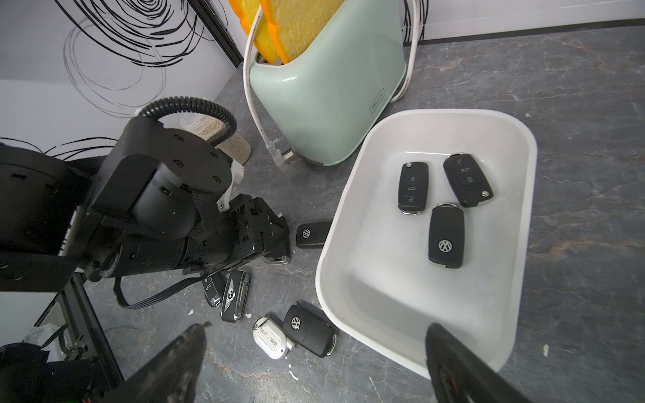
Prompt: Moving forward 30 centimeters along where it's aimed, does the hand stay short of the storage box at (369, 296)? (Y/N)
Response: N

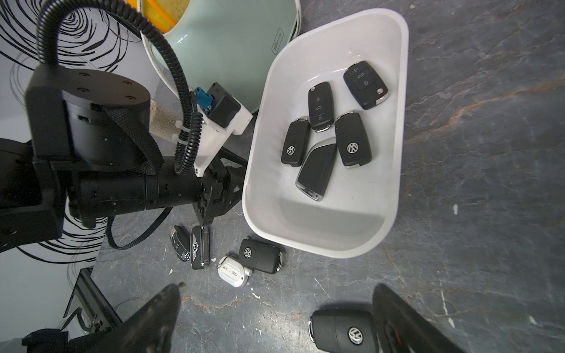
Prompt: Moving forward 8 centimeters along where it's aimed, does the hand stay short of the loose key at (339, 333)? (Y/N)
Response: N

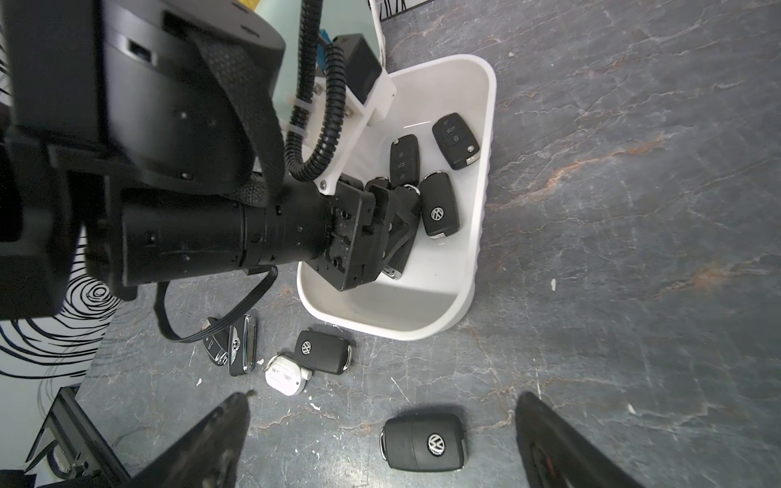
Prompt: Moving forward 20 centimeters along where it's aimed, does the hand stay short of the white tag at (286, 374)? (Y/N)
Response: N

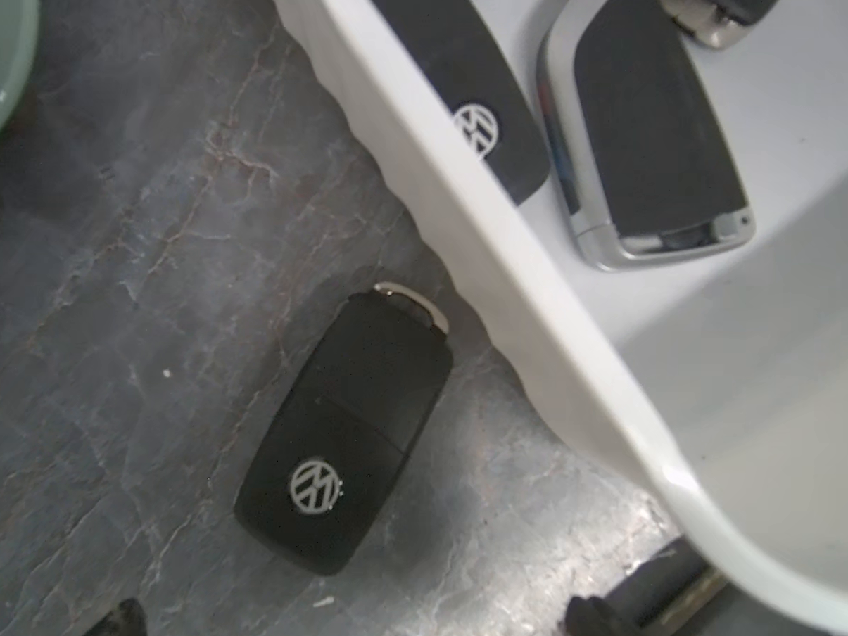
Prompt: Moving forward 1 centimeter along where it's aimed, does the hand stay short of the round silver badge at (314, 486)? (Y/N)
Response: Y

